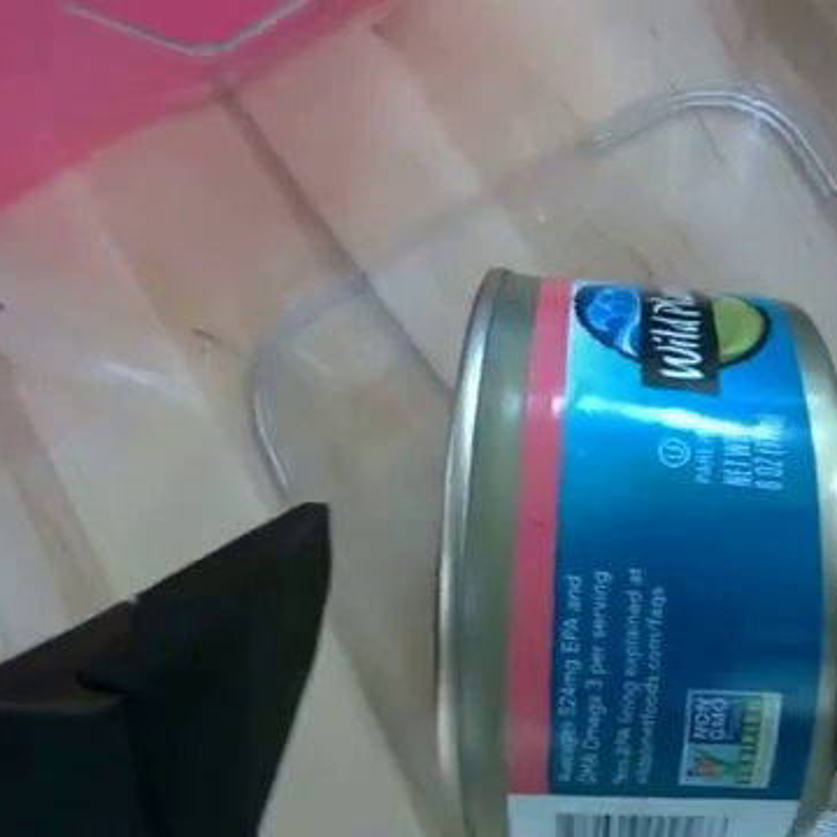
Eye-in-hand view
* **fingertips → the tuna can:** 3.0 cm.
